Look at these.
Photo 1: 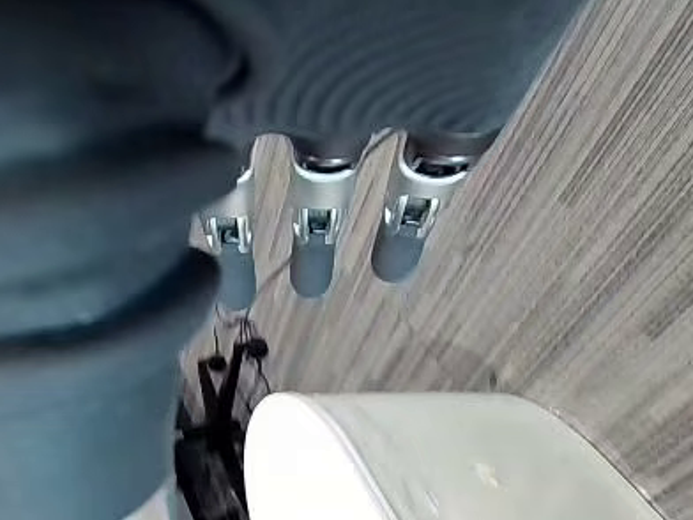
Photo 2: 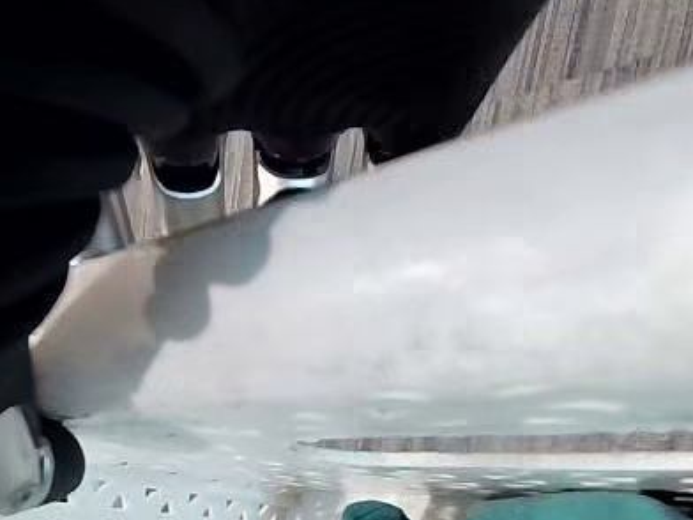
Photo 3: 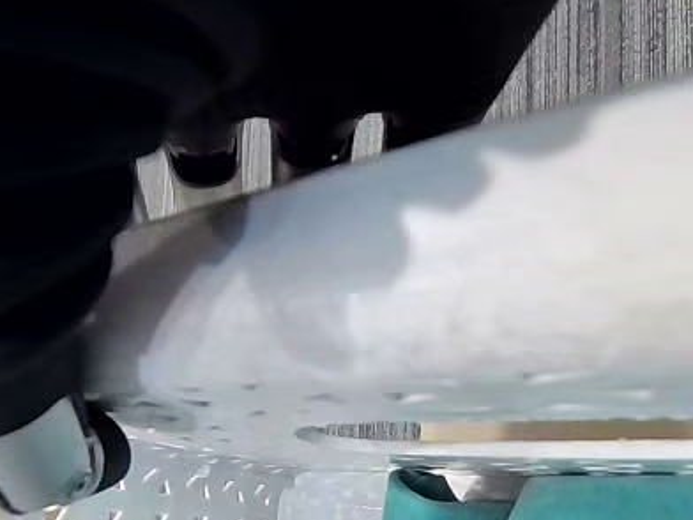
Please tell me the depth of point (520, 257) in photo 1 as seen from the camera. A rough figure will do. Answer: 82 centimeters from the camera.
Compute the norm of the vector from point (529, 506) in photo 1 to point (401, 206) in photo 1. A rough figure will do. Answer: ~53 centimeters
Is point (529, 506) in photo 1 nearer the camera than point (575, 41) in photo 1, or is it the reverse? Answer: That would be point (529, 506) in photo 1.
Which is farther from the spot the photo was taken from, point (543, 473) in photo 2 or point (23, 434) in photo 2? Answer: My answer is point (543, 473) in photo 2.
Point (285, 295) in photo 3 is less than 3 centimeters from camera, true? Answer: No
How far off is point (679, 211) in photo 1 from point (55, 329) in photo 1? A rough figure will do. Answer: Around 73 centimeters.
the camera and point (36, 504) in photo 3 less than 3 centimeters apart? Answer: No
